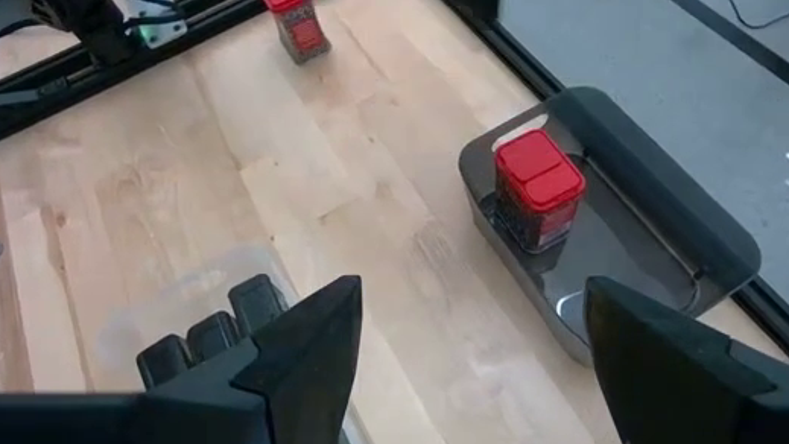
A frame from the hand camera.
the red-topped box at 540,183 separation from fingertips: 26.6 cm
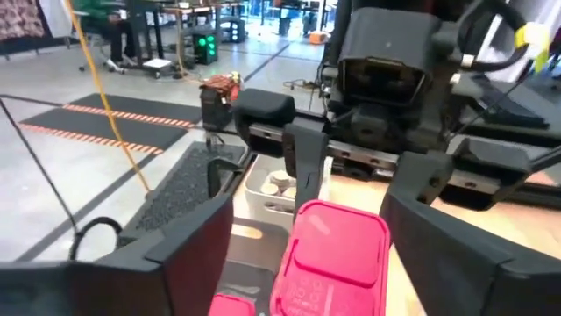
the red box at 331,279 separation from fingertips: 3.7 cm
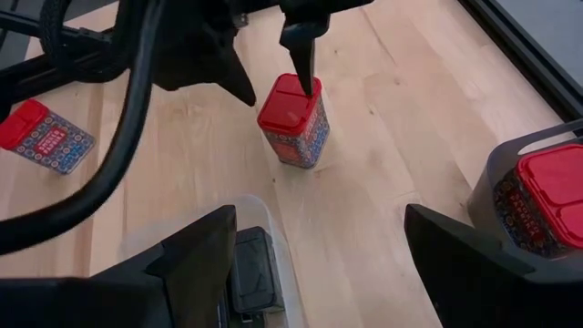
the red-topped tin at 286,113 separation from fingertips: 17.6 cm
